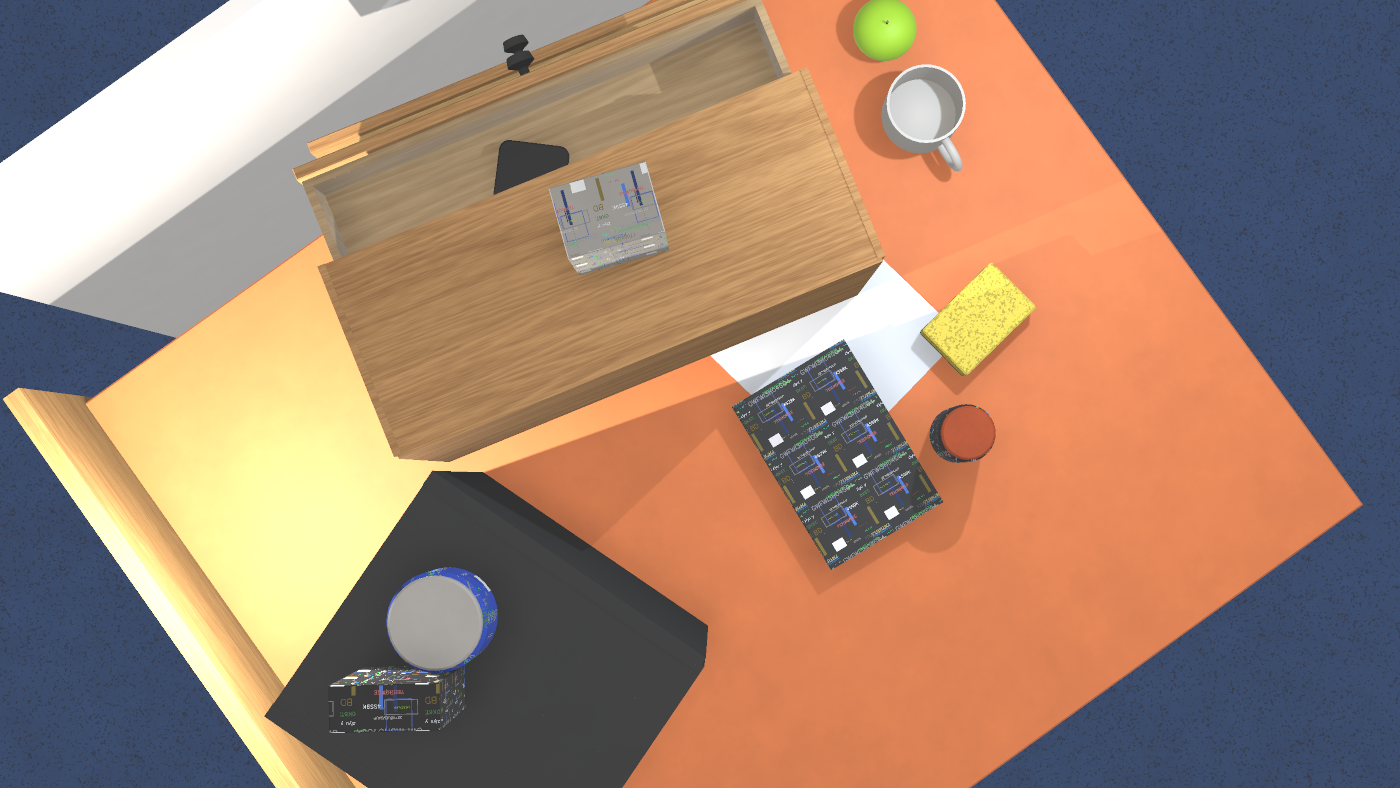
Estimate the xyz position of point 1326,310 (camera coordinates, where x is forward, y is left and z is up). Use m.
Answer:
(3.449, -0.968, 0.129)

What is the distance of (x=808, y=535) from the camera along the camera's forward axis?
2.497m

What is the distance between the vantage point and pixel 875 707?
8.165 ft

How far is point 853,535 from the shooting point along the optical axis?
246.6 centimetres

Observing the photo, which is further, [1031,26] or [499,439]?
[1031,26]

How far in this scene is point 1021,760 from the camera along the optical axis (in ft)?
11.241

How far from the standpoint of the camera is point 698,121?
2118 mm

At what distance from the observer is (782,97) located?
2118 mm

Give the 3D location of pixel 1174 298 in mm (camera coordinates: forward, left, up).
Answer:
(2503, -532, 107)

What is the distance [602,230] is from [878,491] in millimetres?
636

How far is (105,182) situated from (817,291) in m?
0.837

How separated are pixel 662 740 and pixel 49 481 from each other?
1389 millimetres

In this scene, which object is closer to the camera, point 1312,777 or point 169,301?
point 169,301

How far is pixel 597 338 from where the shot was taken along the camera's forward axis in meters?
2.110

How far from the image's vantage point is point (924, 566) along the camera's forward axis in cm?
249.4

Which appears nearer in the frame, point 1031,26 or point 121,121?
point 121,121

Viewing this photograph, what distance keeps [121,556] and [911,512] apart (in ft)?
2.776
